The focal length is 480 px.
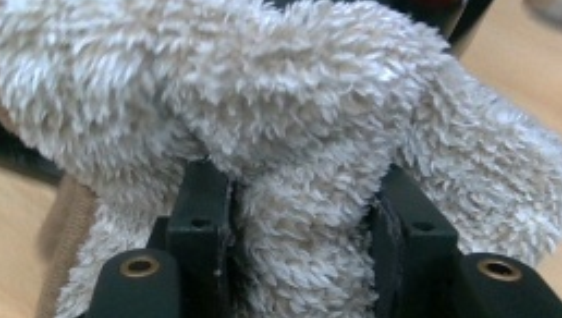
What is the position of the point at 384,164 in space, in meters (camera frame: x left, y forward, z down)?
(-0.020, 0.095, 0.001)

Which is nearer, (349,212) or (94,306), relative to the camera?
(94,306)

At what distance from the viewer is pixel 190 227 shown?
0.075 meters

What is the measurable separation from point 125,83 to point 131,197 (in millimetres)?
28

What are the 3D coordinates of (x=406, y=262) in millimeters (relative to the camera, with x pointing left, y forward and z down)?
(-20, 77, 17)

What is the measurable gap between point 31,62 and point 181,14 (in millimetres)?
31

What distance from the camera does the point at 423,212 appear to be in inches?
3.27

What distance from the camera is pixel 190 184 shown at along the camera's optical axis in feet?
0.295

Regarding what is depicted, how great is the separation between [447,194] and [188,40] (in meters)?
0.063

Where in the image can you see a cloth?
[273, 116]

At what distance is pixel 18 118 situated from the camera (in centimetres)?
9.3

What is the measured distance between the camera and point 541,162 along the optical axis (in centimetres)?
10.4

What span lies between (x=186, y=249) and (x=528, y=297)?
0.161 ft

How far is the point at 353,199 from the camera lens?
91mm

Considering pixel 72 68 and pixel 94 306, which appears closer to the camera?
pixel 94 306

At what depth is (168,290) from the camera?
6.4cm

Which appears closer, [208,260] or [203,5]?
[208,260]

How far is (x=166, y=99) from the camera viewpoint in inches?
3.65
